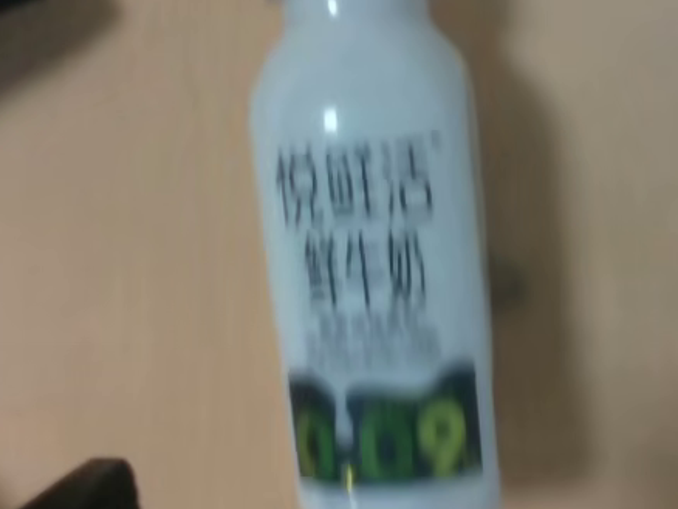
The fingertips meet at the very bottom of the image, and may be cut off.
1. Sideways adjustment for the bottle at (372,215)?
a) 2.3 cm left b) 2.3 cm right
a
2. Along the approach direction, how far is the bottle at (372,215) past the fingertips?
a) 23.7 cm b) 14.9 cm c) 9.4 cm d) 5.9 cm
c
